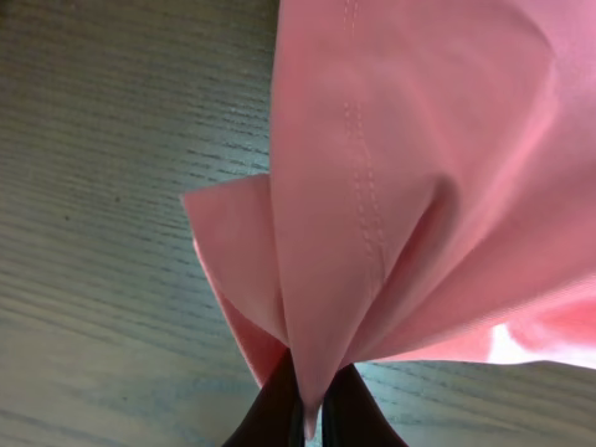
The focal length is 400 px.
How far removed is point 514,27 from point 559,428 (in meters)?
0.18

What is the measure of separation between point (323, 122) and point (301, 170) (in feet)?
0.06

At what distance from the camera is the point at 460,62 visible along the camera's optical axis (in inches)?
4.83

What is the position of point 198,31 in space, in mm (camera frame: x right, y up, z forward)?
(-33, 63, 133)

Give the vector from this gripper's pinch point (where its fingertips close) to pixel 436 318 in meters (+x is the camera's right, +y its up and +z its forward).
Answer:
(0.047, 0.001, 0.043)

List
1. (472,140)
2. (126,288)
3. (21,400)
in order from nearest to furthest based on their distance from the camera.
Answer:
(472,140) < (126,288) < (21,400)

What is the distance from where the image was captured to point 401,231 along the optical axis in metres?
0.13

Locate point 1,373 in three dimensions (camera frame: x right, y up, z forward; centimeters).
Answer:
(-15.2, -7.7, 20.8)

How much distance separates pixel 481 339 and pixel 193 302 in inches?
4.68

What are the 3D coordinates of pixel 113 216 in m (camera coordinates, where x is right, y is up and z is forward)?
(-0.074, 0.003, 0.164)

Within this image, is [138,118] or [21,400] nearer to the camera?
[138,118]

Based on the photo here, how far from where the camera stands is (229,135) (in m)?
0.15

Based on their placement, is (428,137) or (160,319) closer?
(428,137)

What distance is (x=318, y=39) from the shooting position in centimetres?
12.7

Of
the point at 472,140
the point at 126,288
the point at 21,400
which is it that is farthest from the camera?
the point at 21,400

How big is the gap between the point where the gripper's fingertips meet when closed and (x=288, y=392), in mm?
26

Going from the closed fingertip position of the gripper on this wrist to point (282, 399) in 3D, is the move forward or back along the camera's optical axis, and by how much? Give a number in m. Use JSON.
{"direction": "back", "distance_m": 0.028}

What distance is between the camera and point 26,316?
191mm

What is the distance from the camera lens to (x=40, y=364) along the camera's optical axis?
0.666 feet

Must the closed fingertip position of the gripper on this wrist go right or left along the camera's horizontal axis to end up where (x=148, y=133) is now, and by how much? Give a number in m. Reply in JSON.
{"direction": "left", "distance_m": 0.056}

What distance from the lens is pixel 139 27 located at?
0.13m

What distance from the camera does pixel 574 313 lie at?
0.15 metres

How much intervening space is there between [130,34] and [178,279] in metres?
0.10

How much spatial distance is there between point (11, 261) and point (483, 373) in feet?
0.70

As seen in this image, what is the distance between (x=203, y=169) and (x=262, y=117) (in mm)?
30

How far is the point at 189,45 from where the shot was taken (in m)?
0.14

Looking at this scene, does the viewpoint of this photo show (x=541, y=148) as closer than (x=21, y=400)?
Yes
